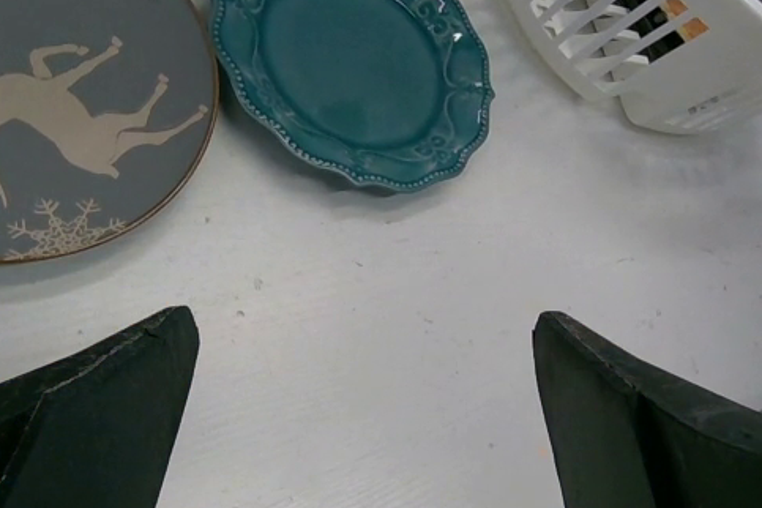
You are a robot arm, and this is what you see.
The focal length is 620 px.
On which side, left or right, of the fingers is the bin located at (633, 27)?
Right!
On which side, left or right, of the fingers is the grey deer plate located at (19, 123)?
Left!
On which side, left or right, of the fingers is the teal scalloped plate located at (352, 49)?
Left!
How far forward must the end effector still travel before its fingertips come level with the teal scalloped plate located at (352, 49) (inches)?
About 11.6 inches.
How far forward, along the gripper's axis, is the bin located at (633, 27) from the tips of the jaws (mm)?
The bin located at (633, 27) is 348 millimetres ahead.
